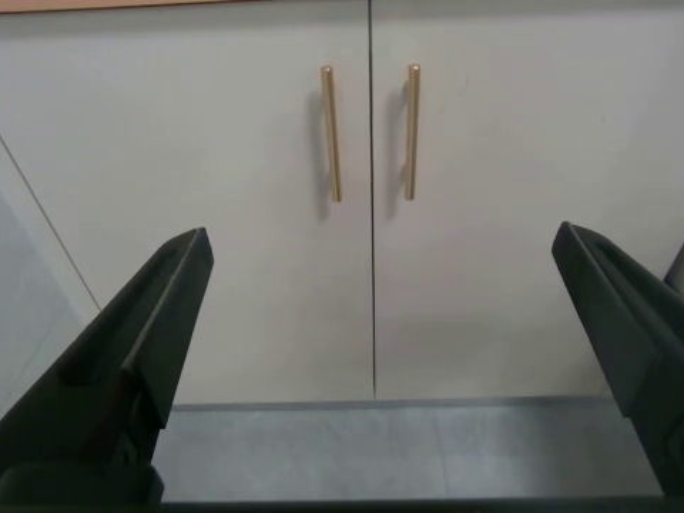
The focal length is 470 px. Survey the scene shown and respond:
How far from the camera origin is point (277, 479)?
77.0 cm

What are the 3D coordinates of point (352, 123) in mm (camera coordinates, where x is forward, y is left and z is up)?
(441, -9, 126)

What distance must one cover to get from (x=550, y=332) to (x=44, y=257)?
66.0cm

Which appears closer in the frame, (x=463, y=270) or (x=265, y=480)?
(x=463, y=270)

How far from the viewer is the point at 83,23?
1.255ft

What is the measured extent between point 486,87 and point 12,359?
568mm

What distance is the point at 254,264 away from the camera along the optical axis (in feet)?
1.836

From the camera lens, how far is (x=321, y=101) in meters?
0.426

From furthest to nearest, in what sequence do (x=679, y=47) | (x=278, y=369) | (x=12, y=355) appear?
1. (x=278, y=369)
2. (x=12, y=355)
3. (x=679, y=47)

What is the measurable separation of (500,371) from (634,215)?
1.005 ft

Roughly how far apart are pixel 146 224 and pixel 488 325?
0.455m

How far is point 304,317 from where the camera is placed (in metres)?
0.623

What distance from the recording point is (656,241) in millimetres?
536

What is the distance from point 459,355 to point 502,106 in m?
0.382

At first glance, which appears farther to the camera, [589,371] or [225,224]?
[589,371]

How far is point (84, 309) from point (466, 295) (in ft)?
1.636

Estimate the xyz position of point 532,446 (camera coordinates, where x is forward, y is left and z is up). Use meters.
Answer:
(0.789, -0.328, -0.329)

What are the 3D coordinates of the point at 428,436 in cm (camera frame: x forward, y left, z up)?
(81.3, -15.1, -31.9)

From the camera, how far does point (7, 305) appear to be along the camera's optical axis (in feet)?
1.652

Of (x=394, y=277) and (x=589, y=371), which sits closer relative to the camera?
(x=394, y=277)

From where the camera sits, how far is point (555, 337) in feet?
2.138

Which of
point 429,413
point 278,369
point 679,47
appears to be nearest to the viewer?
point 679,47

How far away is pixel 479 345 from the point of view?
2.182 feet
